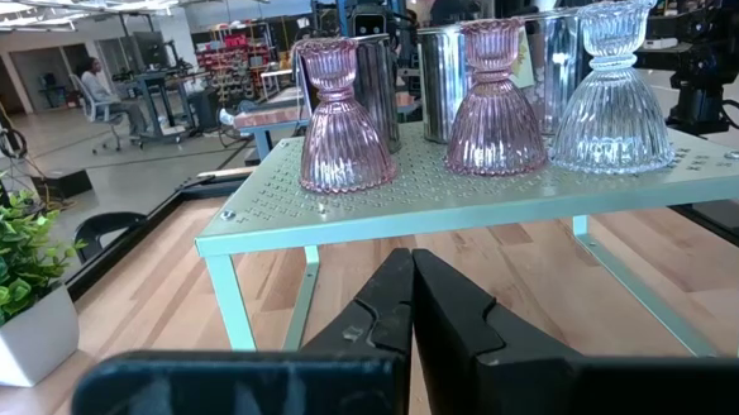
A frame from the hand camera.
Where along the depth axis is the surface at (67, 387), counting from the camera (mm)? Reply in plain English. The camera sees the surface at (67, 387) at a depth of 355 mm.
Tell me how far into the scene the surface at (168, 82) sits, measured from the camera. In mm, please. Reply in plain English. The depth of the surface at (168, 82) is 3695 mm.
How much distance separates the camera from the surface at (5, 225) (mm)? Reply in plain English. Measured from the camera, the surface at (5, 225) is 341 mm away.
